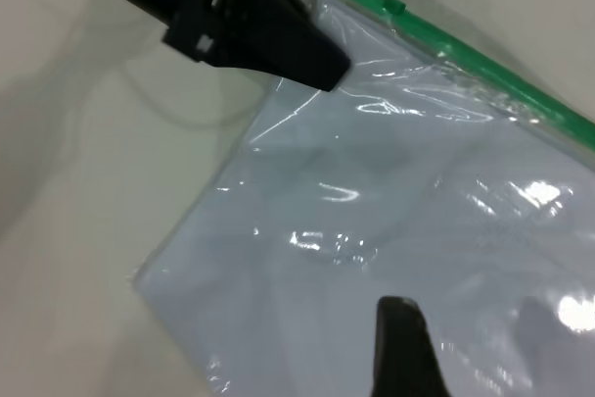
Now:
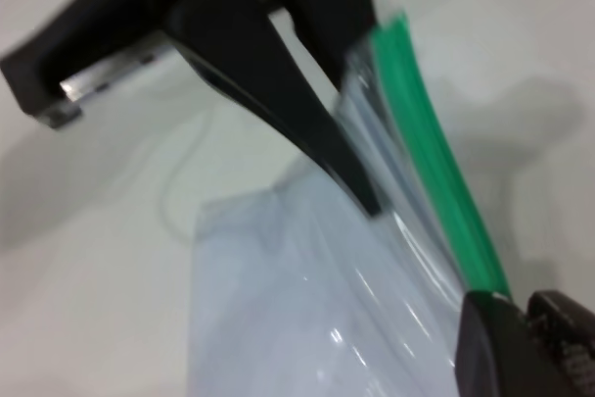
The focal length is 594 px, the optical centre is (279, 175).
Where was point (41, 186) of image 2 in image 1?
[7, 197]
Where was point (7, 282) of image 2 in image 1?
[13, 286]
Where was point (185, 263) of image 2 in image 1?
[170, 206]
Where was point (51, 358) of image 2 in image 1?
[84, 326]
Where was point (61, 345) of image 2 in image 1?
[88, 313]
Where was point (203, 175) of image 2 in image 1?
[155, 132]
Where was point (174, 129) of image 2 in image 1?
[113, 104]
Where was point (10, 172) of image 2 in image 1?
out of view
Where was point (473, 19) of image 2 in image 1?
out of view
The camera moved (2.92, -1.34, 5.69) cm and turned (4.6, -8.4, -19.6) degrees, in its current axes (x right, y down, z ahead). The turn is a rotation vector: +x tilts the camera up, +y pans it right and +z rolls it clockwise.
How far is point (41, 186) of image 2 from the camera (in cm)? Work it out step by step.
In image 1: (7, 197)
Lens distortion: small
With the camera's turn undone = (7, 197) rotated by (-4.6, 8.4, 19.6) degrees = (105, 168)
Shift in x = 105 - 41 = 64 px
Pixels from centre = 105 - 279 = -174 px
Depth = (focal length · move right - pixels from centre · move ahead) / shift = (594 · 2.92 - (-174) · 5.69) / 64 = (1734.48 - (-990.06)) / 64 = 2724.54 / 64 = 42.6 cm
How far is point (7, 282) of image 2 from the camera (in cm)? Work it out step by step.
In image 1: (13, 286)
Lens distortion: small
With the camera's turn undone = (13, 286) rotated by (-4.6, 8.4, 19.6) degrees = (80, 250)
Shift in x = 80 - 7 = 73 px
Pixels from centre = 80 - 279 = -199 px
Depth = (focal length · move right - pixels from centre · move ahead) / shift = (594 · 2.92 - (-199) · 5.69) / 73 = (1734.48 - (-1132.31)) / 73 = 2866.79 / 73 = 39.3 cm
